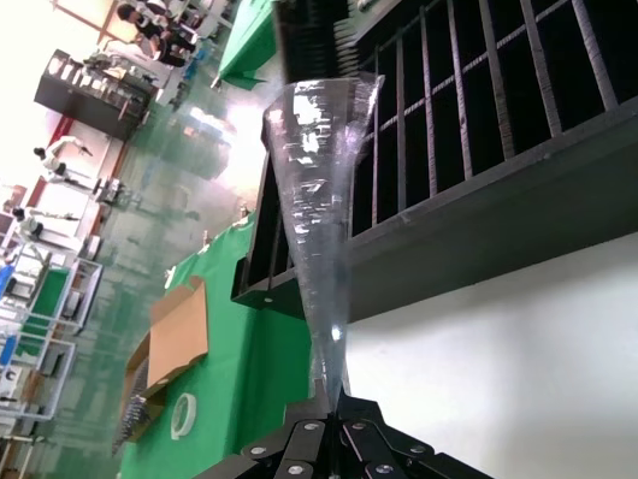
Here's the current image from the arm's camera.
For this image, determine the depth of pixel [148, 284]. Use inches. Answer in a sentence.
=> In this image, the depth of pixel [148, 284] is roughly 175.7in.
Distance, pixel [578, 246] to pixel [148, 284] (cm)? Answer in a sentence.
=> The vector from pixel [578, 246] to pixel [148, 284] has a length of 445.6cm.
